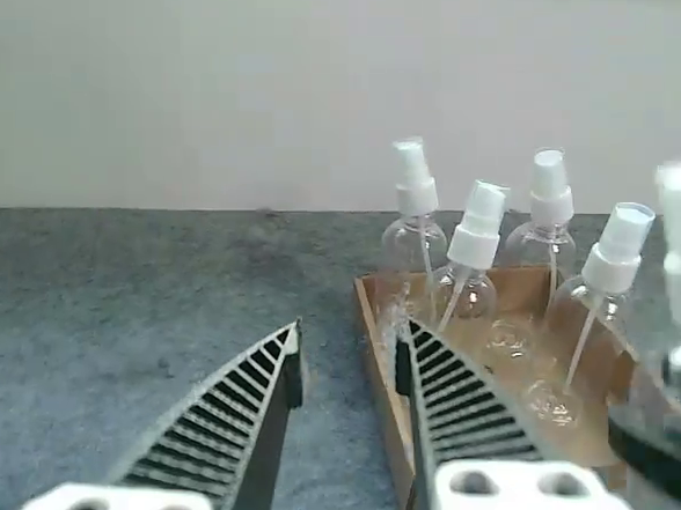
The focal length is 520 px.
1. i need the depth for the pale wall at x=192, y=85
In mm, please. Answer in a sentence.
The camera is 434 millimeters from the pale wall at x=192, y=85.
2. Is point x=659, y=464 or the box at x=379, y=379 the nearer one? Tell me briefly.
Point x=659, y=464.
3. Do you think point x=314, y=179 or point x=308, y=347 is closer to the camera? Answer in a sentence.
Point x=308, y=347 is nearer.
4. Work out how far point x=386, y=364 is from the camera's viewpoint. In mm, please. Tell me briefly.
Roughly 295 millimeters from the viewpoint.
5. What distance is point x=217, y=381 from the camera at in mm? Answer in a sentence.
It's roughly 109 millimeters from the lens.
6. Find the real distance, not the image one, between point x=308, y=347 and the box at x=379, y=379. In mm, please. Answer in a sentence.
It comes to 77 millimeters.
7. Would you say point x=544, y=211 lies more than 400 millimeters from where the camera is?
No.
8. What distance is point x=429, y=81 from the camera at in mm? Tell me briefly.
444 millimeters from the camera.
